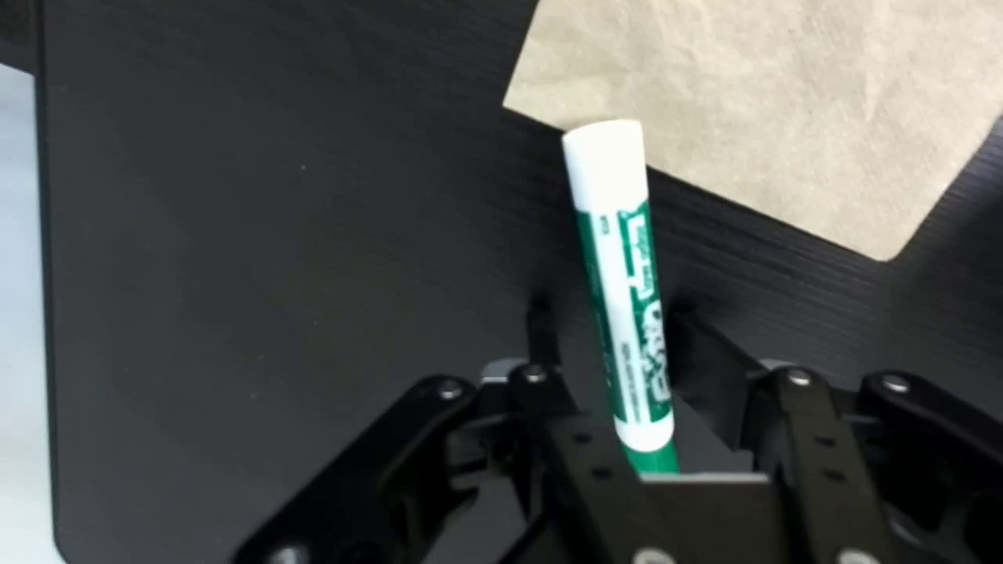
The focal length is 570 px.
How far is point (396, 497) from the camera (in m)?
0.09
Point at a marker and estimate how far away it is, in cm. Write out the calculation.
Position in the image: (604, 146)
Endpoints: (594, 302), (659, 294)
Apparent span = sqrt((659 - 594)**2 + (302 - 294)**2) = 65 px
Real span ~ 1.6 cm
Distance = focal length * real span / apparent span = 570 * 1.6 / 65 = 14.0 cm
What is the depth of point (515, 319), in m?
0.17
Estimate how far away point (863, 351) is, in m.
0.17
